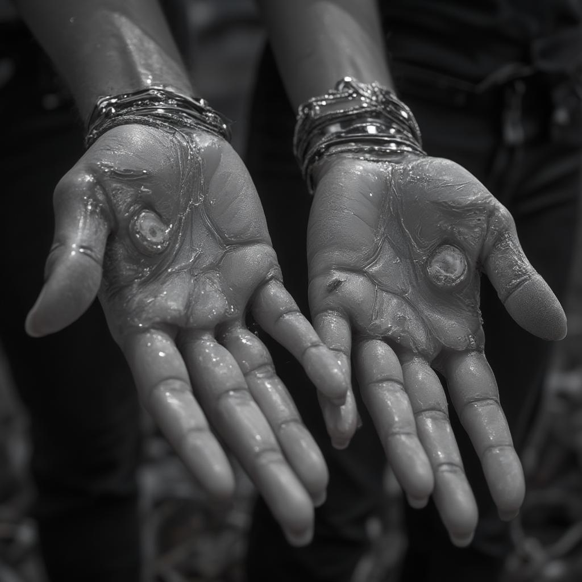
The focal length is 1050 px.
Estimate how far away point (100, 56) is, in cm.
53.2
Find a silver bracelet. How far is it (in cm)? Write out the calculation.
Pixel: (154, 113)
Endpoints: (92, 113), (227, 121)
Span in pixels = sqrt((227 - 92)^2 + (121 - 113)^2) = 135 px
True span ≈ 6.6 cm
Distance from the camera = focal length * true span / span in pixels = 1050 * 6.6 / 135 = 51.3 cm
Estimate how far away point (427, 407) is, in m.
0.471
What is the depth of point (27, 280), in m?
0.618
